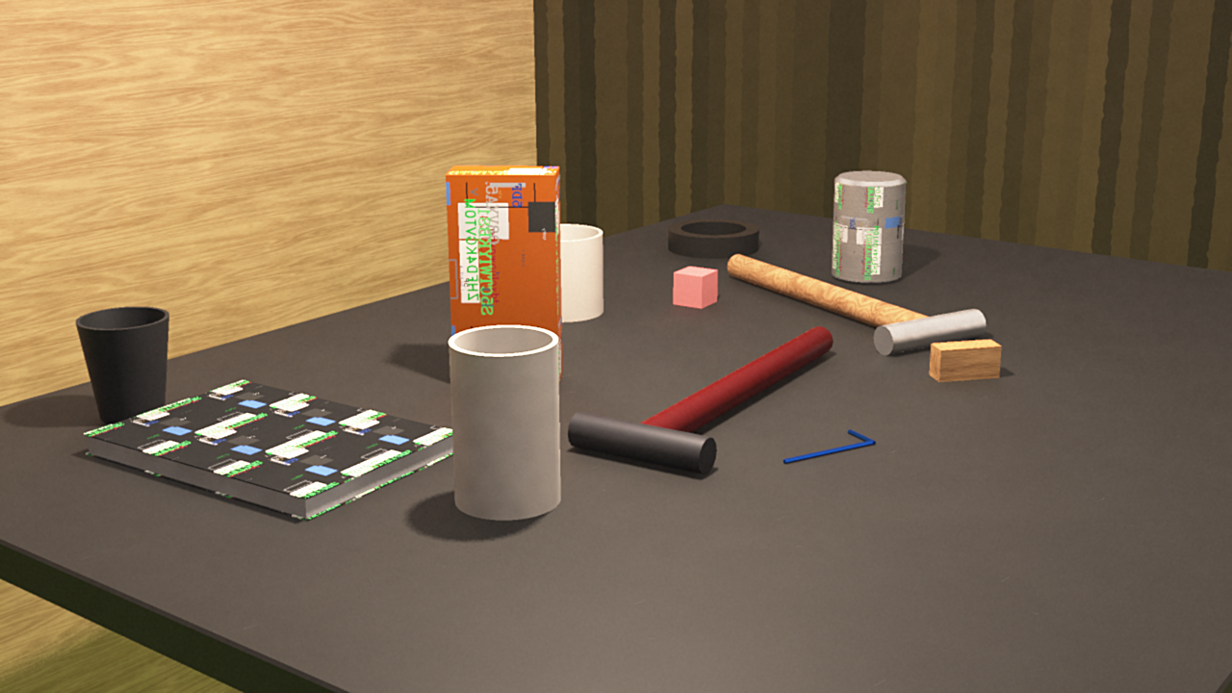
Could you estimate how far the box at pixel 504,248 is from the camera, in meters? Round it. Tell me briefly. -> Looks like 1.2m.
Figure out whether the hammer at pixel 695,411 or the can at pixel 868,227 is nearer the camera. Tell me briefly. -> the hammer
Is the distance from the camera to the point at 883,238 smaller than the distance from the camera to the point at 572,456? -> no
